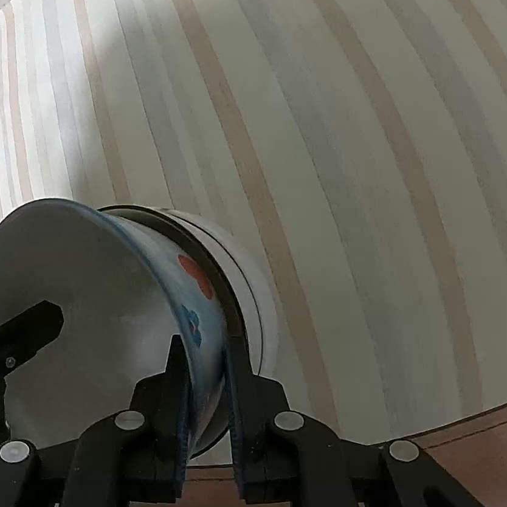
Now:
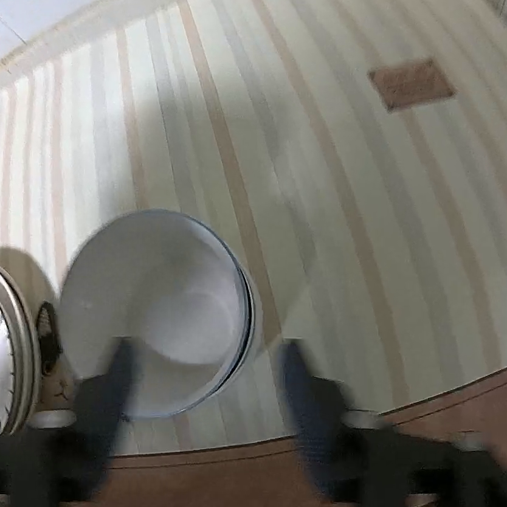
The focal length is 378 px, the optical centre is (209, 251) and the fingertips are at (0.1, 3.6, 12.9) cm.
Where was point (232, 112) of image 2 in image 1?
[212, 17]
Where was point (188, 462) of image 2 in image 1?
[212, 477]
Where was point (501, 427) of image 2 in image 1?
out of view
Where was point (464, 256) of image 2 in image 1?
out of view
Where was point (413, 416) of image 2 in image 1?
[484, 426]
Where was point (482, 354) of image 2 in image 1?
out of view
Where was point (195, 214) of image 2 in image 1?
[178, 160]
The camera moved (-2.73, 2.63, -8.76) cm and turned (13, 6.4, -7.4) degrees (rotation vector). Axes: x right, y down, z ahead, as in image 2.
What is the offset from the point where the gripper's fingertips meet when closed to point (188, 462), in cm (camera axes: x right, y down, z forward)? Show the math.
Same point in image 1: (212, 477)
Lens distortion: large, but it mostly cancels out here
With the camera's turn undone = (212, 477) rotated by (-13, -6.4, 7.4) degrees = (125, 613)
Disparity in y = 613 − 462 = 151 px
Pixels from centre = 613 − 251 = 362 px
Depth = (focal length × move down − pixels from centre × move ahead) / disparity = (378 × 2.63 − 362 × (-8.76)) / 151 = (994.14 − (-3171.12)) / 151 = 4165.26 / 151 = 27.6 cm
Right of the camera ≈ -1.7 cm
Down from the camera ≈ 17.4 cm
Offset = (right, down, depth) − fingertips = (-1.7, 17.4, 27.6) − (0.1, 3.6, 12.9) = (-1.8, 13.8, 14.7) cm
Would the fingertips close on that exact spot? no
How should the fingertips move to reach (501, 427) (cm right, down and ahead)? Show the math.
Same point in image 1: out of view, so can't triangulate
Estimated depth ≈ 19.5 cm
Right of the camera ≈ 21.9 cm
Down from the camera ≈ 13.2 cm
Offset = (right, down, depth) − fingertips = (21.9, 13.2, 19.5) − (0.1, 3.6, 12.9) = (21.8, 9.6, 6.6) cm
Would the fingertips close on that exact spot? no
